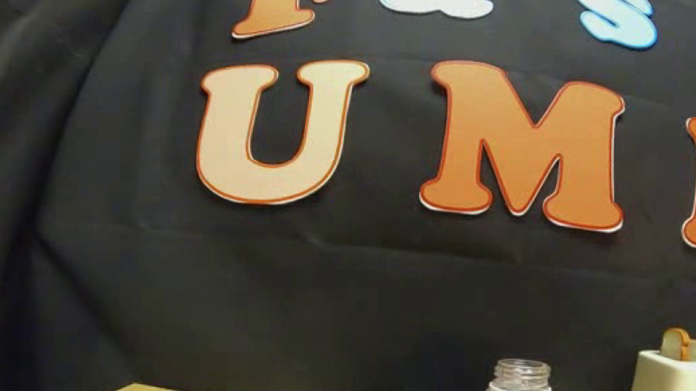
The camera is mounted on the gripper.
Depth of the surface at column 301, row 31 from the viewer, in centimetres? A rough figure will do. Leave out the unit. 75
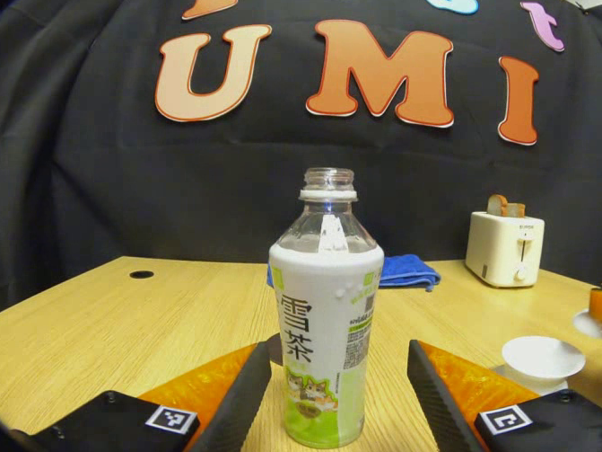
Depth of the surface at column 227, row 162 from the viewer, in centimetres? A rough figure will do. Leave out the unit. 58
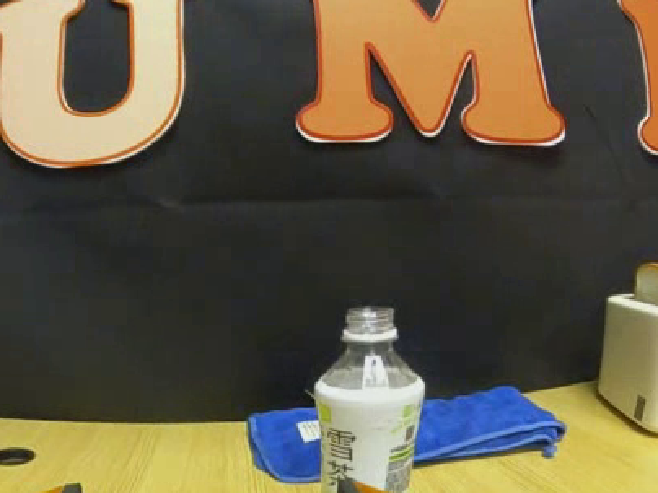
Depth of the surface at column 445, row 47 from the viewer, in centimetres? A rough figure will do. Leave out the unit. 59
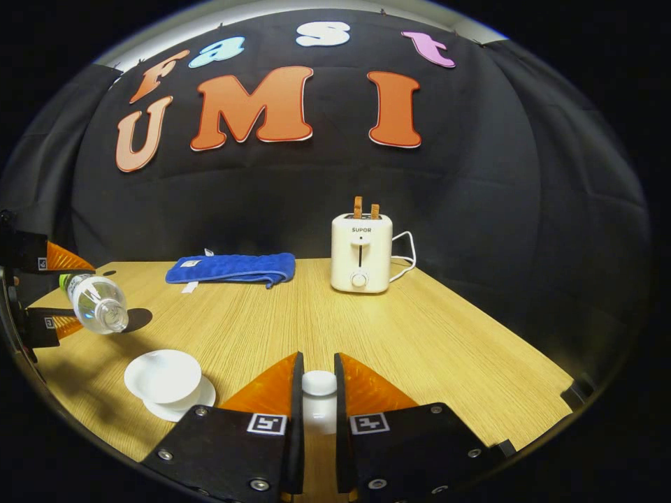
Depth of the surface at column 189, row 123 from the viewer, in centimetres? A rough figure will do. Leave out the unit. 49
